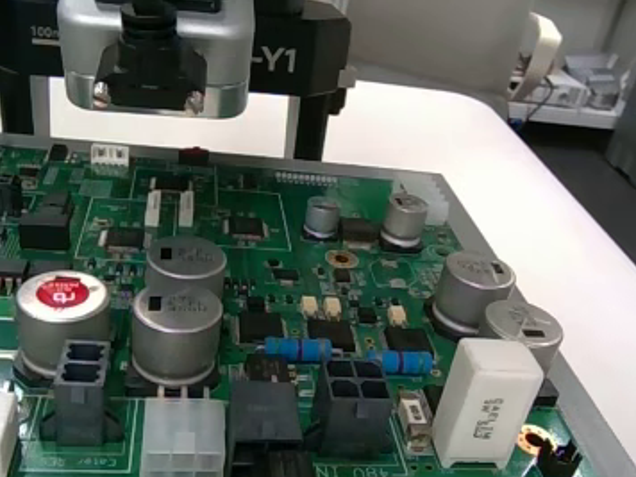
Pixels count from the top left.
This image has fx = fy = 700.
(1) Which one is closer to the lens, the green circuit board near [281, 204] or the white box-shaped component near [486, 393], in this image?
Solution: white box-shaped component
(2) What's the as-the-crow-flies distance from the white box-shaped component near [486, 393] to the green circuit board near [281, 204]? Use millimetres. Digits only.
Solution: 113
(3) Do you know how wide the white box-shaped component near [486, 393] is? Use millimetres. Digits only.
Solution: 16
